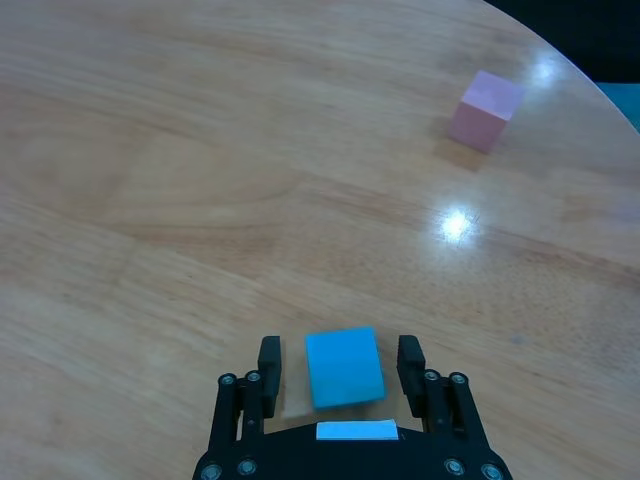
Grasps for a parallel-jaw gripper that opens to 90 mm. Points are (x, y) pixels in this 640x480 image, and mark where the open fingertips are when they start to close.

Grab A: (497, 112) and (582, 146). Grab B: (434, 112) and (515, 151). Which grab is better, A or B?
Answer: B

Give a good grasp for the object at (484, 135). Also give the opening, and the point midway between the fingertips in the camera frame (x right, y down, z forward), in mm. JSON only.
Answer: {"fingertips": [[442, 106], [519, 139]], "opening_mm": 52, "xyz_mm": [105, -78, 249]}

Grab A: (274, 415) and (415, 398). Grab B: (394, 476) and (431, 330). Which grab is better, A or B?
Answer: A

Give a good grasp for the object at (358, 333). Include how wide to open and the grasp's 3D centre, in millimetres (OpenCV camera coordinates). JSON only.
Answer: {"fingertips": [[286, 380], [396, 367]], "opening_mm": 52, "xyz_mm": [12, 61, 184]}

